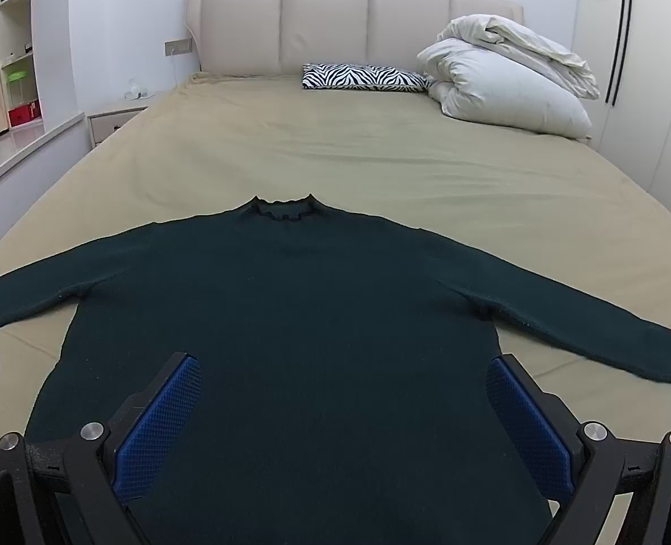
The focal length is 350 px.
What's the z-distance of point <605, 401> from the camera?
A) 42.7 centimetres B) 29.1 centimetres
B
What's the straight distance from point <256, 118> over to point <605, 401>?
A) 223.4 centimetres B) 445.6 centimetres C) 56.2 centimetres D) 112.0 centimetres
D
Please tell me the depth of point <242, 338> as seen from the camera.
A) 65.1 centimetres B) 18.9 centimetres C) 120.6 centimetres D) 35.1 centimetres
D
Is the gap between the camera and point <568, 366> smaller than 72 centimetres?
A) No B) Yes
B
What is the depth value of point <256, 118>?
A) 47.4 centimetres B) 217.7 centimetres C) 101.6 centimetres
C
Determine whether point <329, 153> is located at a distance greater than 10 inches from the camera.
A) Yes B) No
A
